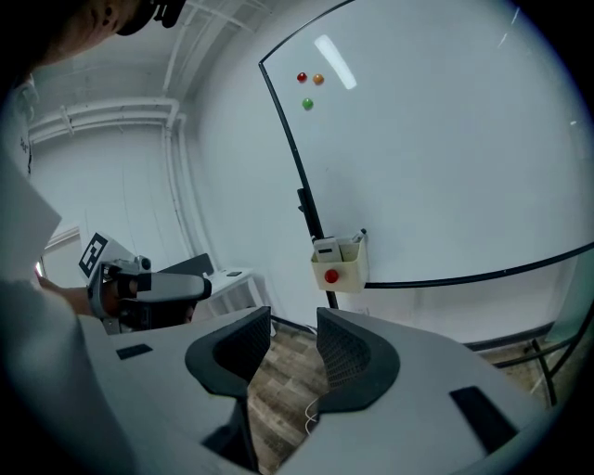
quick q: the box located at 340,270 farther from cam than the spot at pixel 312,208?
Nope
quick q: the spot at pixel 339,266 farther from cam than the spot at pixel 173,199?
Nope
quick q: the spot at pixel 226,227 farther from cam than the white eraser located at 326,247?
Yep
